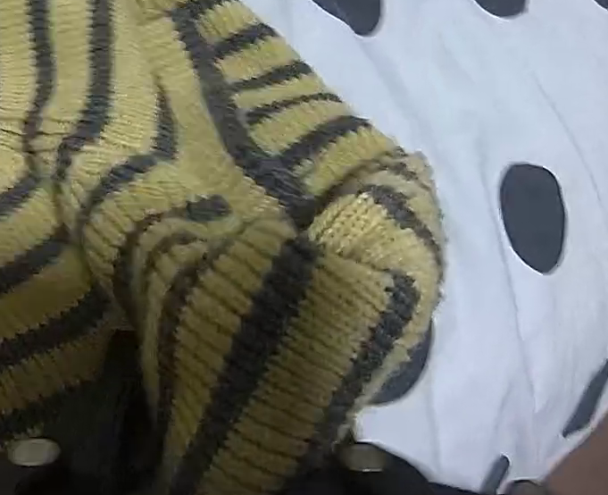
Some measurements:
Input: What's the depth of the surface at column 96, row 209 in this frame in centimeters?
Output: 13 cm.
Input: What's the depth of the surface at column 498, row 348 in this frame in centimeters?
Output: 26 cm.
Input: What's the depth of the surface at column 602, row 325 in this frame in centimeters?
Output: 33 cm.
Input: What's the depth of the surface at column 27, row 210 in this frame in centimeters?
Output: 13 cm.
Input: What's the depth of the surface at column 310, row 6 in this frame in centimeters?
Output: 24 cm.
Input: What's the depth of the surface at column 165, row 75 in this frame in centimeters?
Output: 16 cm.
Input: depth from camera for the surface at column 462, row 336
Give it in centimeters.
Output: 25 cm.
